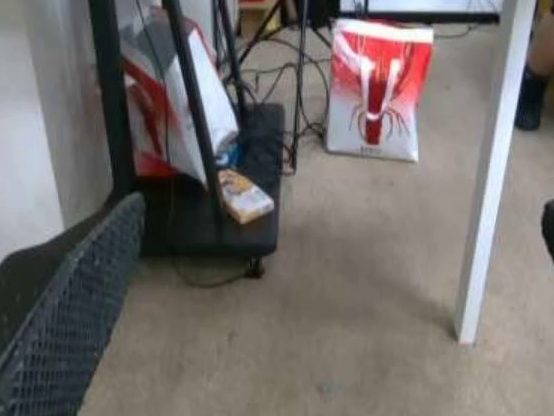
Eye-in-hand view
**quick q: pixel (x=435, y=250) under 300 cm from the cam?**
Yep.

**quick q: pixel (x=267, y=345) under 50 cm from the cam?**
Nope.

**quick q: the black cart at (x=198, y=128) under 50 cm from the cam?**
Nope.

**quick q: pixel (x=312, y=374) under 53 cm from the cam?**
Nope.

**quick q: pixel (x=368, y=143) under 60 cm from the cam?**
Nope.

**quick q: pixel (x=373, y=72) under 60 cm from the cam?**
Nope.

